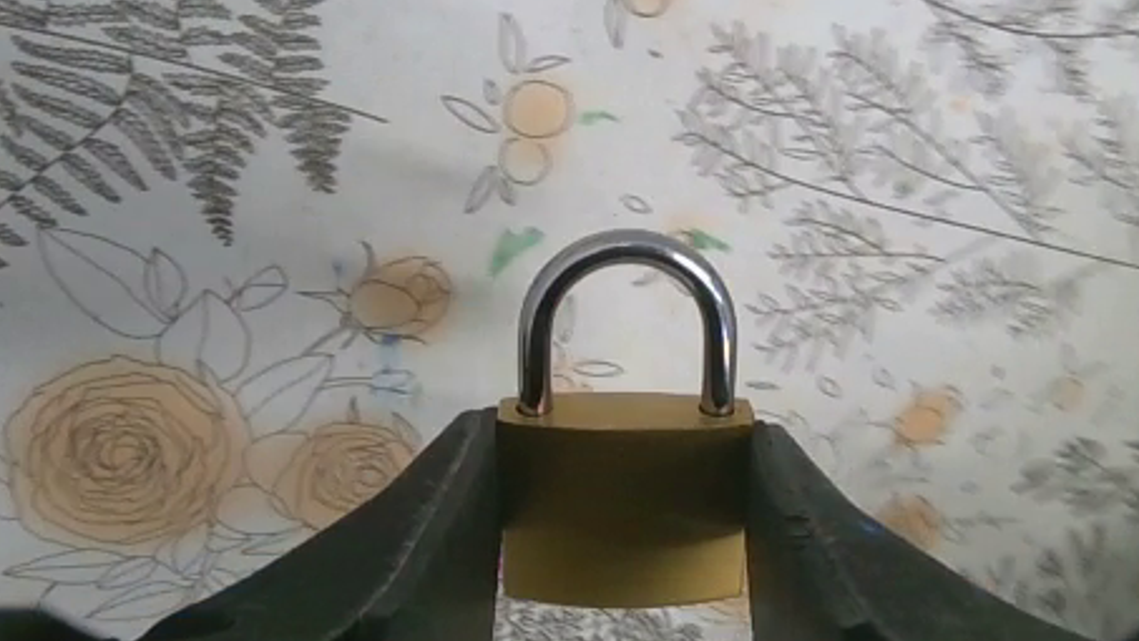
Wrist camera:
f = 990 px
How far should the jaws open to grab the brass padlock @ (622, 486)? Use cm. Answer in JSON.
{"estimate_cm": 3.7}
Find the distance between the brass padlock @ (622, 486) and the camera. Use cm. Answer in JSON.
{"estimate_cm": 14.1}
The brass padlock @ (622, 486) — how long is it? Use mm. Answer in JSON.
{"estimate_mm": 55}
